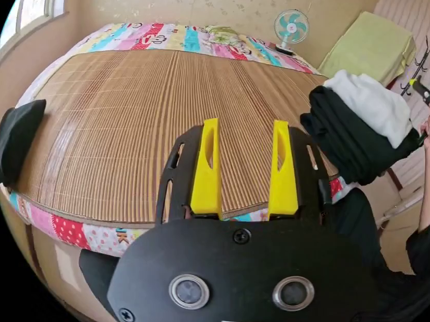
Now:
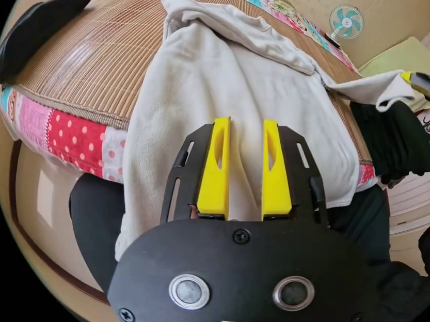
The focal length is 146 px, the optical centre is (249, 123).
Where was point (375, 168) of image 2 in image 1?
[343, 178]
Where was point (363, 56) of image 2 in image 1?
[320, 51]
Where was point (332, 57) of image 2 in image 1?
[282, 71]
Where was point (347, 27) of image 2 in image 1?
[293, 32]
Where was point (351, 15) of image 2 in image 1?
[294, 18]
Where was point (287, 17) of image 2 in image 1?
[229, 47]
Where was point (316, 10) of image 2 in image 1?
[259, 26]
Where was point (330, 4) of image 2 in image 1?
[271, 16]
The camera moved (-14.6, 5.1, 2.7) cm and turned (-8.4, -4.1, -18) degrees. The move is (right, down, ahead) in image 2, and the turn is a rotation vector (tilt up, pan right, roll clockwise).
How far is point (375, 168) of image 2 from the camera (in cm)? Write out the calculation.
Same point in image 1: (343, 178)
Lens distortion: too large to triangulate
Depth by eye ≈ 35.4 cm
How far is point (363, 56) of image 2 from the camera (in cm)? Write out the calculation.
Same point in image 1: (320, 51)
Lens distortion: too large to triangulate
Depth by eye ≈ 146.6 cm
